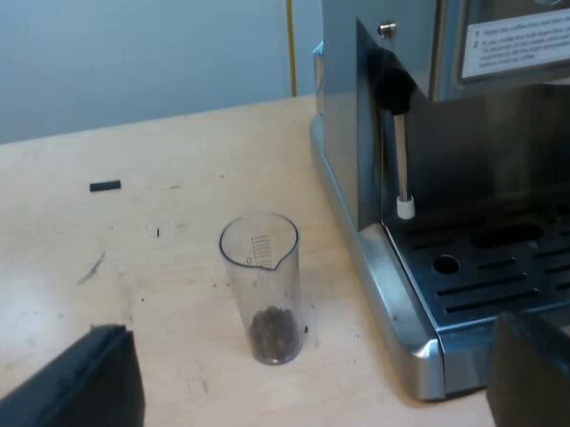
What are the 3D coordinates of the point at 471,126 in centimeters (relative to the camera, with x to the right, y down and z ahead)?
(13.3, -6.2, 42.0)

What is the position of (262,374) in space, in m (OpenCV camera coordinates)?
(-0.016, 0.119, 0.431)

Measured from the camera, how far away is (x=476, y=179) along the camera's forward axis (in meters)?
0.453

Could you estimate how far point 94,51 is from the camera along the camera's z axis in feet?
3.473

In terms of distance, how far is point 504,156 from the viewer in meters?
0.446

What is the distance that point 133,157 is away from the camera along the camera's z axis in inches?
25.89

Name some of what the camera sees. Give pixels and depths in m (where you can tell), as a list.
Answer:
- espresso machine (364, 130): 0.413 m
- clear measuring glass (260, 289)
- steam wand (400, 159): 0.401 m

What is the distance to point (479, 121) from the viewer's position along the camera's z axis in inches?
16.51

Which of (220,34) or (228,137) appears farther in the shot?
(220,34)

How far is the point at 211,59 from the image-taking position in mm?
1093

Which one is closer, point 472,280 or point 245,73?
point 472,280

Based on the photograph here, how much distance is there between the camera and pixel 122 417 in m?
0.109

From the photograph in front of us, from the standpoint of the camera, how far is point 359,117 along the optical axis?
16.09 inches

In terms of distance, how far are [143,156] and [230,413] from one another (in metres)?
0.342

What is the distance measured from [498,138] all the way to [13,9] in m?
0.893

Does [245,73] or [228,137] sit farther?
[245,73]

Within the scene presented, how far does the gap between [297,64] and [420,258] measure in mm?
765

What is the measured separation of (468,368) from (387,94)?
0.186 meters
